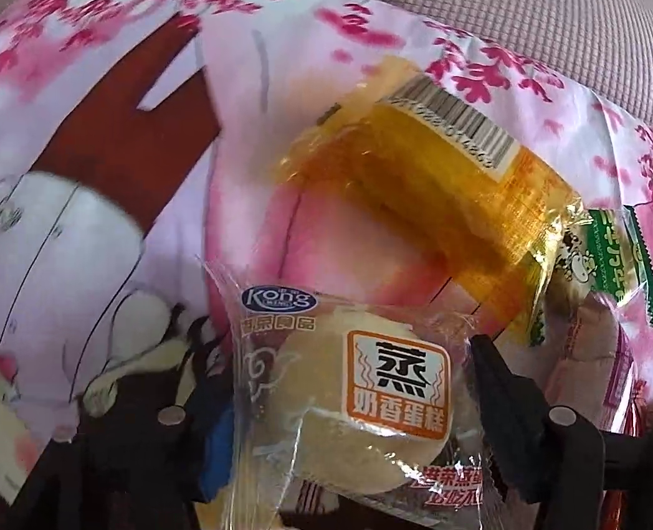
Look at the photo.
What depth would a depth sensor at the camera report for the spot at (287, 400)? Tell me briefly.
About 9.0 cm.

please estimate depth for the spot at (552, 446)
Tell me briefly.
Looks like 6.5 cm.

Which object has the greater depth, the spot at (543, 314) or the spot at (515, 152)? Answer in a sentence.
The spot at (543, 314) is further away.

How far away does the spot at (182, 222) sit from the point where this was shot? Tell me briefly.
Somewhere near 13.5 cm.

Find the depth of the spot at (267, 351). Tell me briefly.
About 9.7 cm from the camera.

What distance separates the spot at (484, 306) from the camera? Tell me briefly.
About 14.4 cm.

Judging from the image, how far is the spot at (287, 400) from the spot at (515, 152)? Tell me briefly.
Looks like 10.1 cm.

